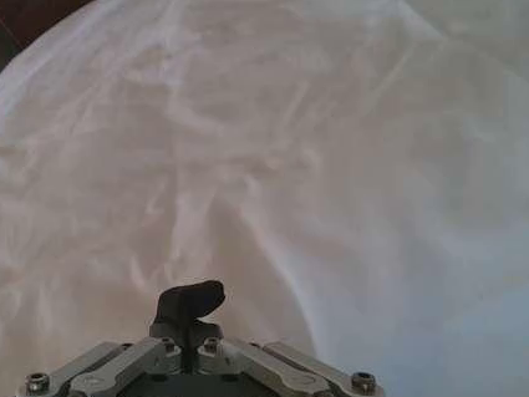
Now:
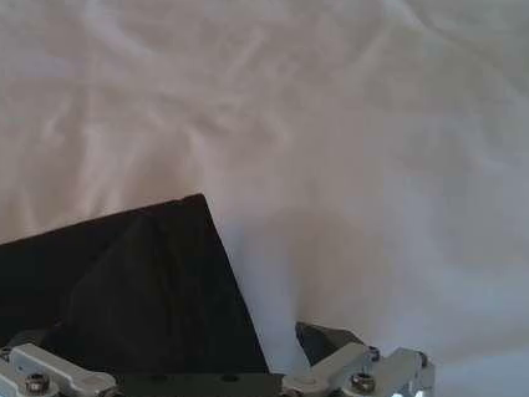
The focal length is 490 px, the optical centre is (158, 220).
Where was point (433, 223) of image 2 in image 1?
[444, 201]
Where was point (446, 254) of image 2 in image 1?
[455, 224]
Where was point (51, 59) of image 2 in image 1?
[146, 152]
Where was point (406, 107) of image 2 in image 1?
[419, 111]
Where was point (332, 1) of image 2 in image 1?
[363, 39]
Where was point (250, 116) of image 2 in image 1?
[295, 155]
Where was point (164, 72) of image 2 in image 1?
[231, 138]
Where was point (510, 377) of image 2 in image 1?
[515, 313]
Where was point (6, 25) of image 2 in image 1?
[112, 136]
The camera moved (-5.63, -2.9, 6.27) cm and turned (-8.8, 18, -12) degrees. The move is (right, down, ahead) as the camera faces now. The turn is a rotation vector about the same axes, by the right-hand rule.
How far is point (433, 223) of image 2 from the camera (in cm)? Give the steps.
Match in image 1: (444, 201)
Lens distortion: small
Corrected for the turn = (444, 201) rotated by (8.8, -18, 12) degrees = (272, 170)
Parallax in x = 272 - 433 = -161 px
Pixels from centre = 272 - 158 = 114 px
Depth = (focal length * move right - pixels from centre * move ahead) / parallax = (490 * (-5.63) - 114 * 6.27) / (-161) = (-2758.7 - 714.78) / (-161) = -3473.48 / (-161) = 21.6 cm
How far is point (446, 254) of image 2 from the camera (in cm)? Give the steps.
Match in image 1: (455, 224)
Lens distortion: small
Corrected for the turn = (455, 224) rotated by (8.8, -18, 12) degrees = (275, 192)
Parallax in x = 275 - 446 = -171 px
Pixels from centre = 275 - 158 = 117 px
Depth = (focal length * move right - pixels from centre * move ahead) / parallax = (490 * (-5.63) - 117 * 6.27) / (-171) = (-2758.7 - 733.59) / (-171) = -3492.29 / (-171) = 20.4 cm
